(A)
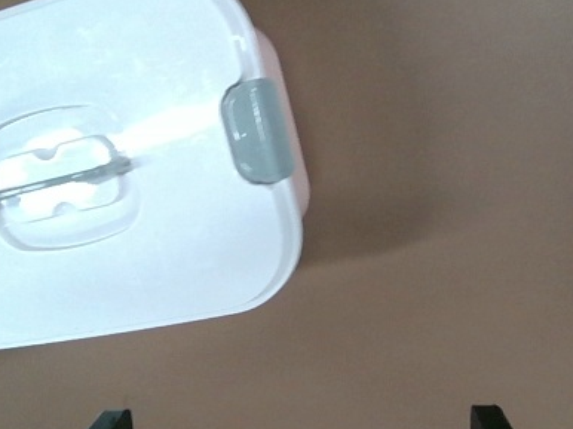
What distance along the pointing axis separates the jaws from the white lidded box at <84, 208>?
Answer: 0.253 m
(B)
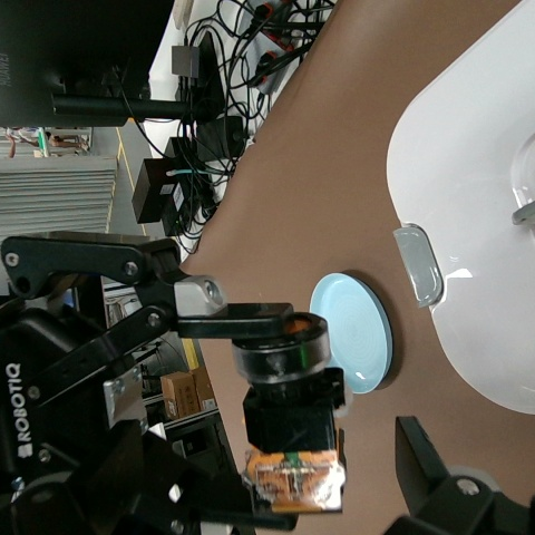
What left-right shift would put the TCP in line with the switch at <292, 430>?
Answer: right by 0.009 m
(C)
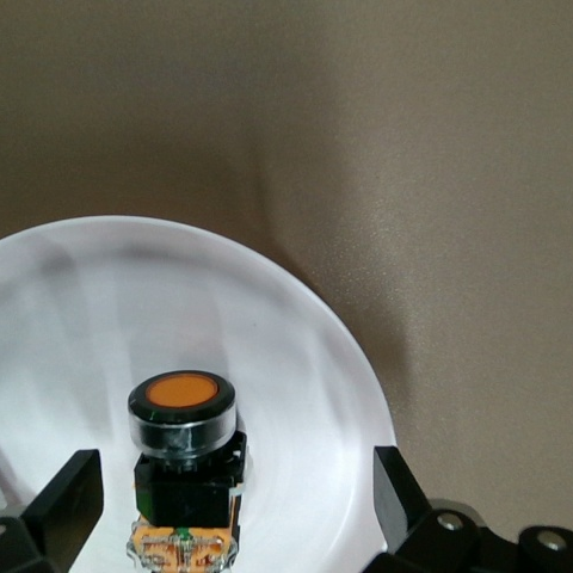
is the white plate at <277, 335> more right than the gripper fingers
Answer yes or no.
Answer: yes
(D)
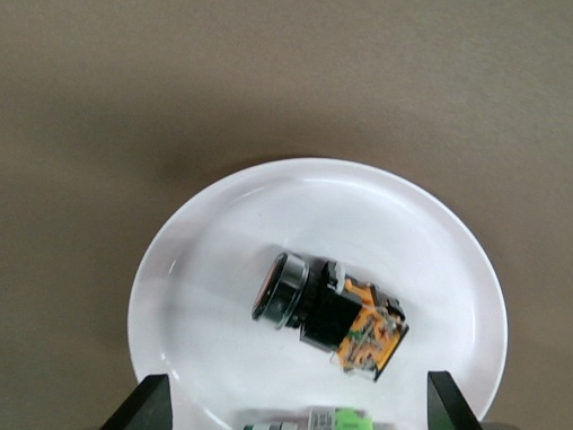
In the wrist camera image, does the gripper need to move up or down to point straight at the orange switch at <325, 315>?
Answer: up
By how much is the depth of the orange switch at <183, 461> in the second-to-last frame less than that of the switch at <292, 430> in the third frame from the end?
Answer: 0.032 m
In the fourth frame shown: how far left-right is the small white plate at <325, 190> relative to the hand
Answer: right by 0.010 m
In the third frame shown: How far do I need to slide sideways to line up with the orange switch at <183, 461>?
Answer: left by 0.016 m
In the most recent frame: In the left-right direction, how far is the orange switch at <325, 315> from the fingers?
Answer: right by 0.010 m
